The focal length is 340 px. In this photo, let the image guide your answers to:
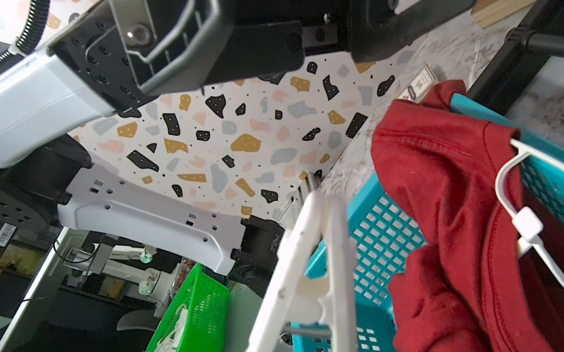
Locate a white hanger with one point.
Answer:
(527,225)

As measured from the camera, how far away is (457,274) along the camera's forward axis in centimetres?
20.4

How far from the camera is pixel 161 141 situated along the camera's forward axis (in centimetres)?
76.3

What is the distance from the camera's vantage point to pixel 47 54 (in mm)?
288

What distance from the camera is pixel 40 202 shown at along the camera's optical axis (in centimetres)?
41.9

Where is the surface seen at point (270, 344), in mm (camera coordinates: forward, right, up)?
(85, -3, -40)

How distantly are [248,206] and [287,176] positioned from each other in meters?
0.11

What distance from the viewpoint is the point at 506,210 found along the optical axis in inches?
7.44

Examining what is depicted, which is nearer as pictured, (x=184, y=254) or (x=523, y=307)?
(x=523, y=307)

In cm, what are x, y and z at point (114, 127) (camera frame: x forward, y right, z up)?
(74.8, -31.3, 8.3)

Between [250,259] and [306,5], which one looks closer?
[306,5]

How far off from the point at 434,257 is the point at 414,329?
0.05 meters

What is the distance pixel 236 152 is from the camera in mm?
775

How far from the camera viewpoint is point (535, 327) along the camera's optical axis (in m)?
0.15

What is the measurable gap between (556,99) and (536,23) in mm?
82

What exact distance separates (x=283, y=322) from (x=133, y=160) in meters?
0.76

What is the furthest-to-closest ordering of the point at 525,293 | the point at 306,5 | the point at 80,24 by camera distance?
the point at 80,24 > the point at 525,293 > the point at 306,5

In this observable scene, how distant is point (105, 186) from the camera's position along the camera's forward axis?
1.417ft
